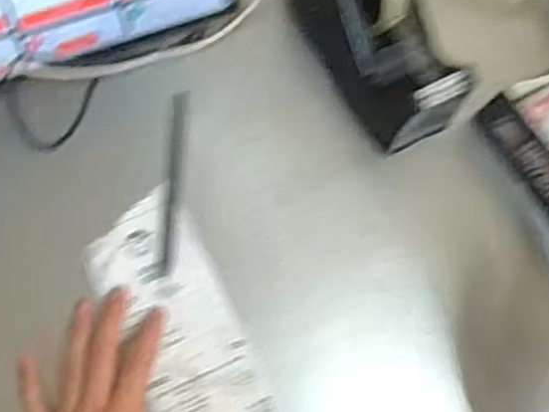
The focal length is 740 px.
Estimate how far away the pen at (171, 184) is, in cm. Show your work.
Opposite edges: (179, 92), (166, 276)
True span across the view: about 13.6 cm
Span in pixels = sqrt((179 - 166)^2 + (276 - 92)^2) = 184 px
Distance = focal length * true span / span in pixels = 740 * 13.6 / 184 = 54.7 cm
